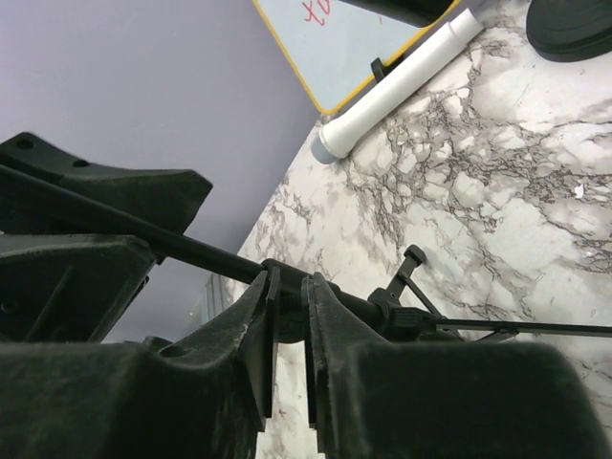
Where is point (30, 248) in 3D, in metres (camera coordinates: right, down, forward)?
(-0.105, 0.006, 0.139)

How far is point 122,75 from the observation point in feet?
1.884

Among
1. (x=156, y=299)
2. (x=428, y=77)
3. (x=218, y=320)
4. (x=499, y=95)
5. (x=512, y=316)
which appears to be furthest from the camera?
(x=156, y=299)

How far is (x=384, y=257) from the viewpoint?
35.4cm

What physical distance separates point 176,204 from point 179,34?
0.506 metres

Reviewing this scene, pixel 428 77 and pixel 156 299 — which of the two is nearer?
pixel 428 77

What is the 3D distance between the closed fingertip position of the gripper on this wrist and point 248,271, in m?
0.021

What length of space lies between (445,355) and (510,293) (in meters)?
0.237

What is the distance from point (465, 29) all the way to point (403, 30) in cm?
7.9

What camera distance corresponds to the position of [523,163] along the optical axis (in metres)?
0.266

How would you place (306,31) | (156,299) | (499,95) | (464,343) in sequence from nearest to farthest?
(464,343) < (499,95) < (306,31) < (156,299)

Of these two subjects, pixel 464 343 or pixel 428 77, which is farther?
pixel 428 77

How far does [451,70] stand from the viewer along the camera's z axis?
1.238 ft

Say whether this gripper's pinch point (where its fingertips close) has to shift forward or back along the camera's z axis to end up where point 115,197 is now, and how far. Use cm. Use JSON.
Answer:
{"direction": "forward", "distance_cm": 3.2}

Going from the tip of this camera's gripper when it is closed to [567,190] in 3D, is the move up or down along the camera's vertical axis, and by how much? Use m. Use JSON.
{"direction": "up", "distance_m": 0.045}

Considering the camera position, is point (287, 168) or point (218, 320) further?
point (287, 168)

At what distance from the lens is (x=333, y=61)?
1.620 feet

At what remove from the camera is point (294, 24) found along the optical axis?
20.03 inches

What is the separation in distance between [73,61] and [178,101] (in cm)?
15.5

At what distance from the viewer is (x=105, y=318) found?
0.154 m

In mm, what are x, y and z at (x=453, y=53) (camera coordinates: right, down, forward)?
(144, -179, 370)

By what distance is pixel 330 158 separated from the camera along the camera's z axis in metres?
0.481

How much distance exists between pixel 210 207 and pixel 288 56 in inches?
12.09

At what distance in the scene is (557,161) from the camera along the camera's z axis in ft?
0.804

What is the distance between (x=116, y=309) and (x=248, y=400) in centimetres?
9.7

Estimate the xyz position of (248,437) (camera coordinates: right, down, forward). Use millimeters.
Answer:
(-13, 43, 77)

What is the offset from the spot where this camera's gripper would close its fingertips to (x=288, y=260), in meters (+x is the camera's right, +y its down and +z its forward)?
(-0.023, 0.020, 0.371)
